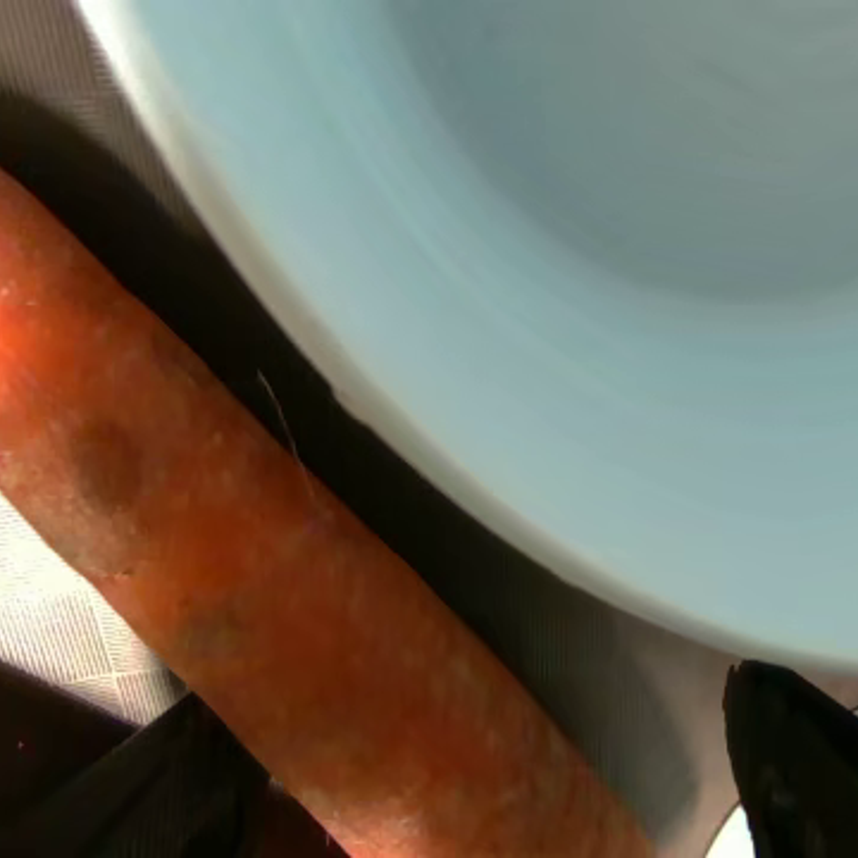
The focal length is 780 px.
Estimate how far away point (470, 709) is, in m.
0.08
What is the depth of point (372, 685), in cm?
7.9
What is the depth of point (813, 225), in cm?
8.8
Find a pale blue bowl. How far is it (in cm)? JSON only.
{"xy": [761, 275], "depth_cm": 8.8}
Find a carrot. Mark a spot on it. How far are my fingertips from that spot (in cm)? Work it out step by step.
Where the fingertips would meet: pixel (491, 704), depth: about 9.5 cm
Carrot: pixel (284, 611), depth: about 7.5 cm
Ahead = object depth - fingertip depth = 7.5 - 9.5 = -2.0 cm
Right of the fingertips: about -2.0 cm
Down from the fingertips: about -1.6 cm
Straight-line distance = sqrt(ahead^2 + right^2 + down^2) = sqrt((-2.0)^2 + (-2.0)^2 + (-1.6)^2) = 3.2 cm
